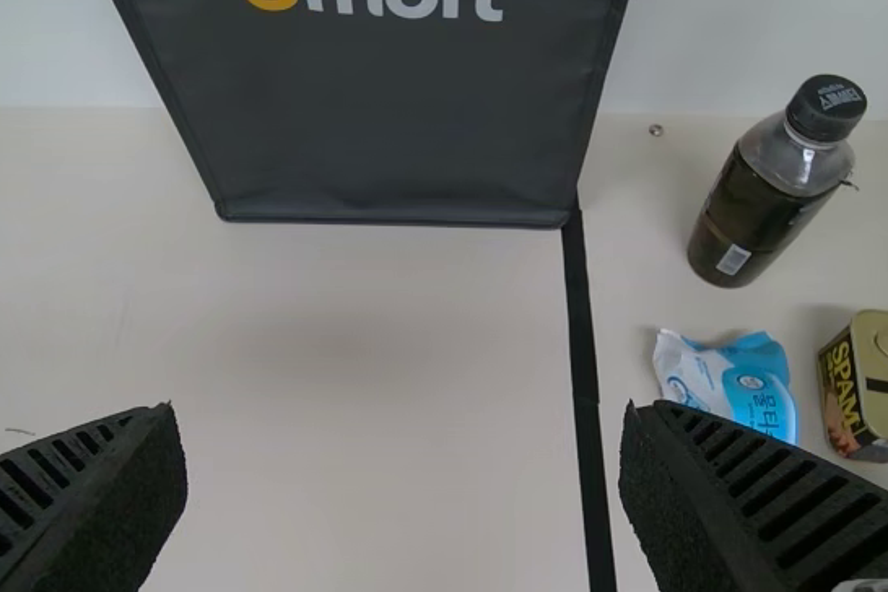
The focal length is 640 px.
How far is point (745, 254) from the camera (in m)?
0.485
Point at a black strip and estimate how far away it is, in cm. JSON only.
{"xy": [591, 431], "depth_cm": 47.0}
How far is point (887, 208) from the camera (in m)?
0.575
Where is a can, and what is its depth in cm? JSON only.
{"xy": [883, 387], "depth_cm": 44.2}
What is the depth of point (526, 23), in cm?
37.5
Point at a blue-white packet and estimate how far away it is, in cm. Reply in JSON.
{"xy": [734, 384], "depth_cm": 42.9}
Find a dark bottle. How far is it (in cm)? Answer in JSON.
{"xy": [774, 186], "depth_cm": 42.7}
